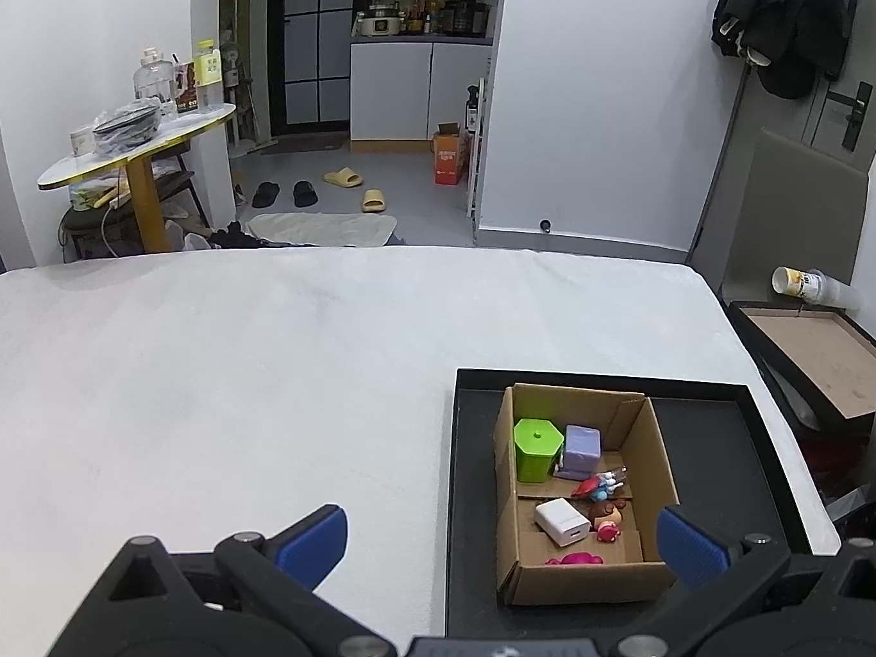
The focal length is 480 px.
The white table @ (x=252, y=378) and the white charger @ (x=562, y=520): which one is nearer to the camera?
the white charger

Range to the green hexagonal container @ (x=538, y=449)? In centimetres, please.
45 cm

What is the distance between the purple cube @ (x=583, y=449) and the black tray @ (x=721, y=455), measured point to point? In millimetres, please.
200 mm

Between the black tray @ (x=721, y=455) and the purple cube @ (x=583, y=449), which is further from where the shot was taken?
the black tray

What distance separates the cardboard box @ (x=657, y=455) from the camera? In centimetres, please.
42 cm

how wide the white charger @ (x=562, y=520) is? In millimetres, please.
49 mm

